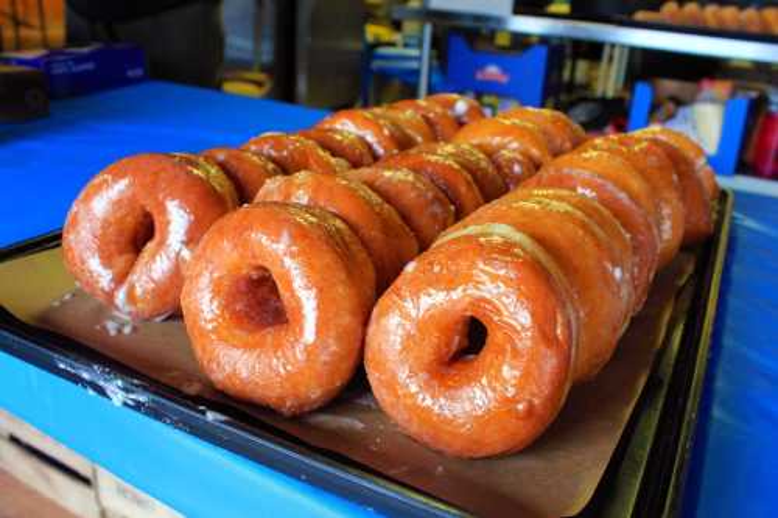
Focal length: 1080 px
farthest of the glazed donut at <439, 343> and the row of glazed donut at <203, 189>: the row of glazed donut
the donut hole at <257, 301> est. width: 0.024 m
